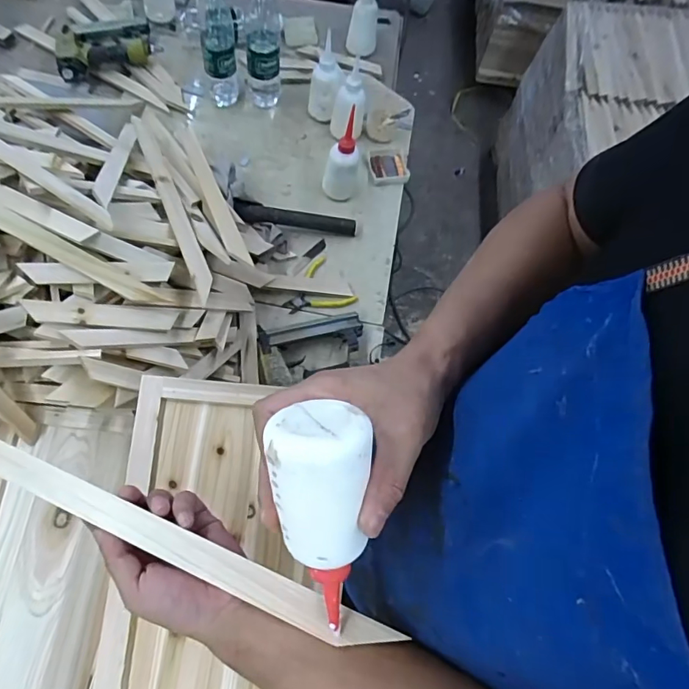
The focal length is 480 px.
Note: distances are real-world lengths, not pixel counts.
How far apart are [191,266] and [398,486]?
0.491 meters

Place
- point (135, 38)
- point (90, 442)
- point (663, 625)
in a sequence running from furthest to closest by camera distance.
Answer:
point (135, 38) > point (90, 442) > point (663, 625)

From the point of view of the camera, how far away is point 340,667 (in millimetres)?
322

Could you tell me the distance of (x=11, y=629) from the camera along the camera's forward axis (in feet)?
1.770

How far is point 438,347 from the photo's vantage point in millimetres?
350

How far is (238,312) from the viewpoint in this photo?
29.60 inches

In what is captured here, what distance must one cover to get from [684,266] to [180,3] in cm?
128.9

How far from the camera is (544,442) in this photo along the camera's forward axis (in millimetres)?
257

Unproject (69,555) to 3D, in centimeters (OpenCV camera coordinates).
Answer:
(-36.4, 28.0, 57.9)

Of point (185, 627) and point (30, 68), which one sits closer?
point (185, 627)

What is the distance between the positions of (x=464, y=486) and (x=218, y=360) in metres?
0.500

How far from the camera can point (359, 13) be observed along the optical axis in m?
1.025

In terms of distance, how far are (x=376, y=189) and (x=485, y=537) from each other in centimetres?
77.3

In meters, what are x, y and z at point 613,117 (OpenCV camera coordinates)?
(0.659, -0.556, 1.298)

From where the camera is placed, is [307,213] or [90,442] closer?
[90,442]

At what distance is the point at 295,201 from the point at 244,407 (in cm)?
45.5

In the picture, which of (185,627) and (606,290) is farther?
(185,627)

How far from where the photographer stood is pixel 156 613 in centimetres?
33.5

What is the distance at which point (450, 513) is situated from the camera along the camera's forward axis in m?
0.298

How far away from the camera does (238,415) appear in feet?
1.895

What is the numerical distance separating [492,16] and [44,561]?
1.997m

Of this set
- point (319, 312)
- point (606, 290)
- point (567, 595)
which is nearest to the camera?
point (567, 595)

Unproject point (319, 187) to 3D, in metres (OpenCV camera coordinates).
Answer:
(-0.053, -0.293, 0.931)
